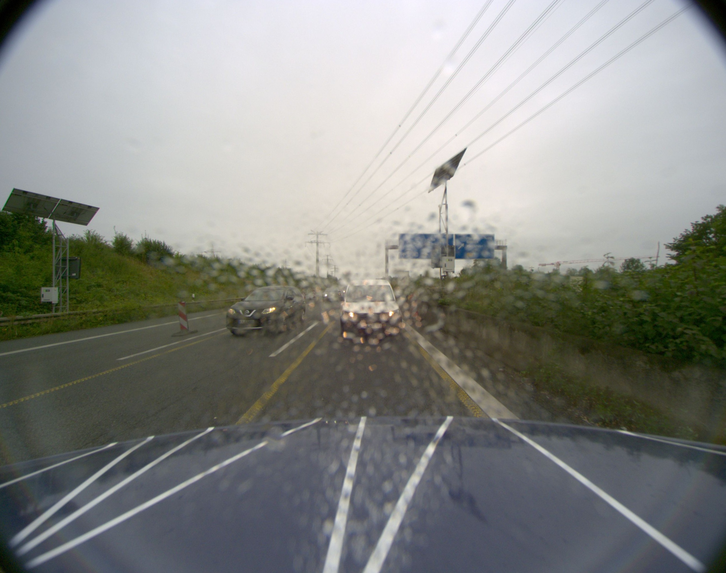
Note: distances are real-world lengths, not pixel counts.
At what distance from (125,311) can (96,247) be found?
49.6 ft

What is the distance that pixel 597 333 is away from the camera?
2974 mm

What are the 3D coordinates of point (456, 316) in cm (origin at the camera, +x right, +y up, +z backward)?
(270, -79, -750)

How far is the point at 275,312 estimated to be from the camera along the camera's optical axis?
8.35m

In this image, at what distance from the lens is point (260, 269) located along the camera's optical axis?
52.8m

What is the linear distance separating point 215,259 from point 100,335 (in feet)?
122

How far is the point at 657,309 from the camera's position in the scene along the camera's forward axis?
2555 millimetres

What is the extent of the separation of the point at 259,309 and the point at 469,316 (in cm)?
634

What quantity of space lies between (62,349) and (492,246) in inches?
1862

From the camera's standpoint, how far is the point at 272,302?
1074 centimetres

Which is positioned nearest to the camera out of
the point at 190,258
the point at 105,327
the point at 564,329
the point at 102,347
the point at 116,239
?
the point at 564,329

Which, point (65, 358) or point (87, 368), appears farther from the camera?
point (65, 358)

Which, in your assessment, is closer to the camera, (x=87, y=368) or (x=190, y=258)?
(x=87, y=368)

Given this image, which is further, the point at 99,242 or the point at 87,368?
the point at 99,242

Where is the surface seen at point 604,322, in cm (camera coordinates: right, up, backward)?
(286, -40, -304)

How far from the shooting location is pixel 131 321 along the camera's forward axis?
13.6m

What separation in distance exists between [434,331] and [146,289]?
24.7 m

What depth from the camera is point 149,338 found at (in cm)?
929

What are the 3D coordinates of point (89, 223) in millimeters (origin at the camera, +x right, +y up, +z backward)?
(-14926, 3540, -13838)

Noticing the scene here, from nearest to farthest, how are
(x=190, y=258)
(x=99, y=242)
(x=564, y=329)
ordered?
(x=564, y=329)
(x=99, y=242)
(x=190, y=258)

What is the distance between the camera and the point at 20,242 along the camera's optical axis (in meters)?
16.5

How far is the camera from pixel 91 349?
7654 mm

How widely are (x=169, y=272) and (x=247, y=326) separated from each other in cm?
2666
